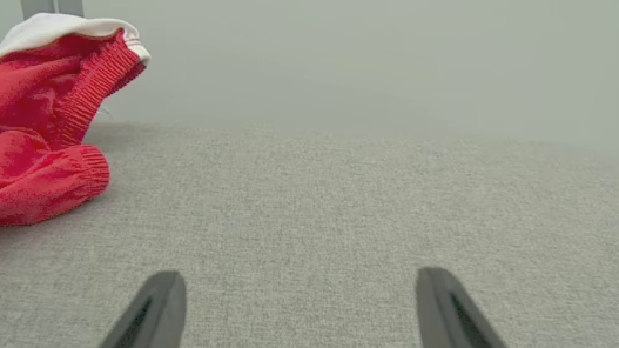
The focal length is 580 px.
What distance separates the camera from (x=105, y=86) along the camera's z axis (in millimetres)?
381

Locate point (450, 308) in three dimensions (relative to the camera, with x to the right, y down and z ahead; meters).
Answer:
(0.023, 0.022, 0.096)

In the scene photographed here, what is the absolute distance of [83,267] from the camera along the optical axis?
27.3 cm

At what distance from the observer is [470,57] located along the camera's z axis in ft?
2.64

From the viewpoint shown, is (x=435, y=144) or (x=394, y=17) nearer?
(x=435, y=144)

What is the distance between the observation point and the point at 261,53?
0.78 m

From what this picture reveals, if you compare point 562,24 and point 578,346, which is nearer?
point 578,346

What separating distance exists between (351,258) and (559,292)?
109mm

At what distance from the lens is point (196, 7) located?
750 millimetres

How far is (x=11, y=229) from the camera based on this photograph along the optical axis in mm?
291

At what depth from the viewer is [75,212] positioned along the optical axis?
1.032ft

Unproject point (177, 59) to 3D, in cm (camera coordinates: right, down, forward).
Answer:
(-17.3, -14.9, 77.8)

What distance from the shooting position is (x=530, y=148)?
49.2 cm

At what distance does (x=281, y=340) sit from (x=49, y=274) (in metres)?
0.12

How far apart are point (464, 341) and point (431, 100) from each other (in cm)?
76.5

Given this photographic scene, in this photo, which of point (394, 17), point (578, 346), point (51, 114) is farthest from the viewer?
point (394, 17)

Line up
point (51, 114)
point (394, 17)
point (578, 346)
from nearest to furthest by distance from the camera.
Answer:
point (578, 346)
point (51, 114)
point (394, 17)

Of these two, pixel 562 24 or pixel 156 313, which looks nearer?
pixel 156 313

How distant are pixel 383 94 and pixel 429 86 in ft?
0.21

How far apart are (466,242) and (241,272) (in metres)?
0.13

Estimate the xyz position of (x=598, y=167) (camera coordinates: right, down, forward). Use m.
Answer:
(0.227, -0.004, 0.472)

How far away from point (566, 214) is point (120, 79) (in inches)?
12.18

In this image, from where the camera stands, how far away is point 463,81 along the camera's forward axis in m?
0.82
